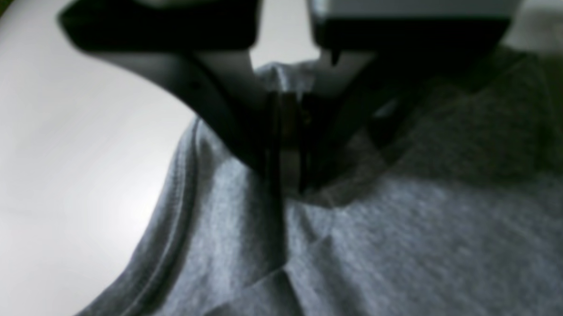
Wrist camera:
Calculate the distance from pixel (26,81) to pixel (47,226). [inches] Roughly is fine. Just the number.
=> 10
which of pixel (6,304) and pixel (48,101) does the camera see from farther away
=> pixel (48,101)
Depth to pixel (62,178), please. [inches] Roughly is fine. Just the number.
=> 7
So how far away from us is pixel (26,81) in this picture in inches? Roughly is fine. Just the number.
=> 12
camera to pixel (114,173) distance pls
[inches] Roughly is fine. Just the number.
=> 7
Is pixel (30,307) further back in the scene than pixel (47,226)? Reply YES or NO.
=> NO
